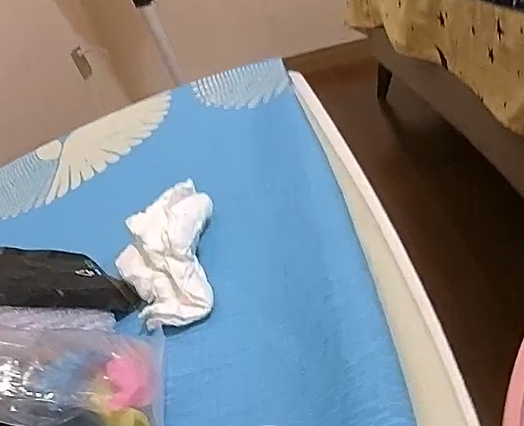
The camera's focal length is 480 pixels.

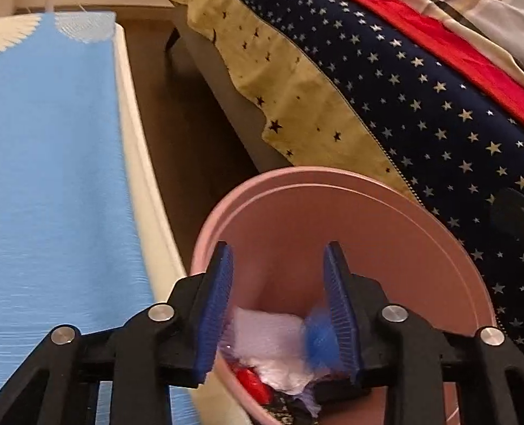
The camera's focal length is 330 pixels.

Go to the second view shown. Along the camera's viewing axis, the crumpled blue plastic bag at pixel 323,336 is 36.2 centimetres out.
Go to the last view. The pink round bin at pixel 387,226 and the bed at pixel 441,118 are 11.9 centimetres apart.
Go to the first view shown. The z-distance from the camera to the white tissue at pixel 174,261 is 23.5 centimetres.
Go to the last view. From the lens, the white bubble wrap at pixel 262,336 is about 36.5 centimetres away.
